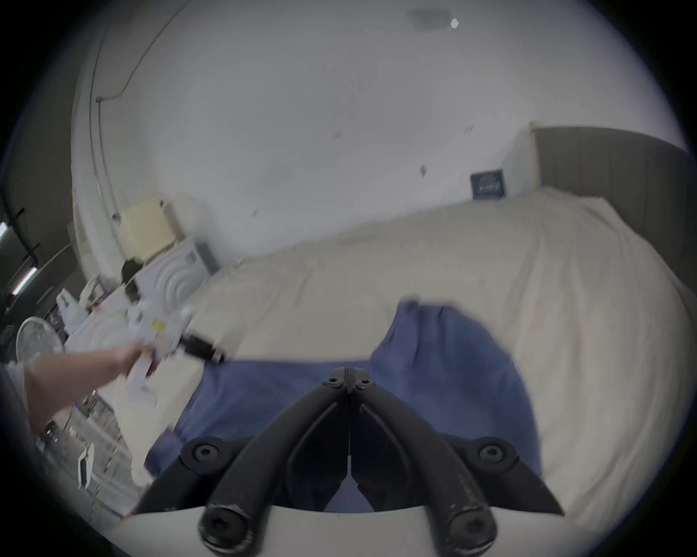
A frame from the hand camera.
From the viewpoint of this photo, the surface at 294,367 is 337 mm away.
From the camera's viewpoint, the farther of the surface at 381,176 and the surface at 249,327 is the surface at 381,176.
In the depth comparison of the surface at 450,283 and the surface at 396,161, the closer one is the surface at 450,283.
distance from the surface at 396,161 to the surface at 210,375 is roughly 1047 mm
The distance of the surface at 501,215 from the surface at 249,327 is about 858 mm.
